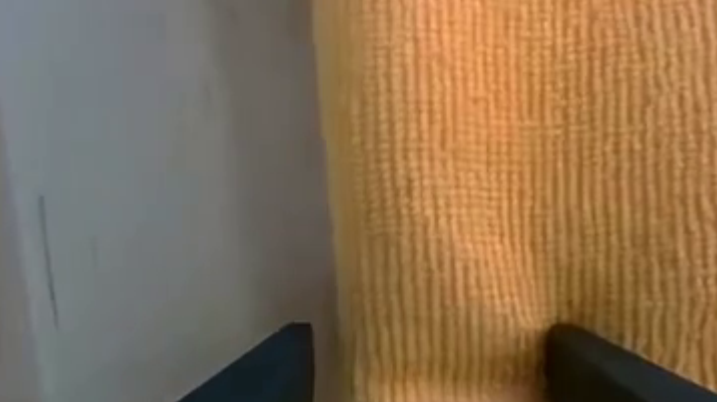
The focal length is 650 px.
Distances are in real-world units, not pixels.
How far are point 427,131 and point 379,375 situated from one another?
0.04 meters

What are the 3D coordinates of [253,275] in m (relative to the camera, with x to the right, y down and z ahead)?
(-0.018, 0.013, 0.112)

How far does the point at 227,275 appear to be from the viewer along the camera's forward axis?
0.11 metres

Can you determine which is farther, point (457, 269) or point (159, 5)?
point (159, 5)

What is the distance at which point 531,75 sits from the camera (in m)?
0.10

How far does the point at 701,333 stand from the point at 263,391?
0.220 feet

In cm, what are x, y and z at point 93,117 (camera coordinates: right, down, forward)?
(-4.7, -1.5, 11.8)

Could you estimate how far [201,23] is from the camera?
11.9 cm

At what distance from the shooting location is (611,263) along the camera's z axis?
0.10 metres

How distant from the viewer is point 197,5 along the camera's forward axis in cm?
11.9

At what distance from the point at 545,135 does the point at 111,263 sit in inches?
3.03

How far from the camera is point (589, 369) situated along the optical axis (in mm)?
88

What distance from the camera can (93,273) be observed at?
0.376 feet

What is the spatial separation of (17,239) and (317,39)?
6.4 centimetres

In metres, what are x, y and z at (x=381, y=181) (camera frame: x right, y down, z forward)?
(0.004, -0.003, 0.097)

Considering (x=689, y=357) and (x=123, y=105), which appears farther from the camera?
(x=123, y=105)

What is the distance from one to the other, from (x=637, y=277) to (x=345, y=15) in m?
0.06

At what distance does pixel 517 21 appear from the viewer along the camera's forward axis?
0.349 feet

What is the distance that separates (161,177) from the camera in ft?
0.38

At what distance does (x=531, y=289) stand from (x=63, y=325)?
80 millimetres
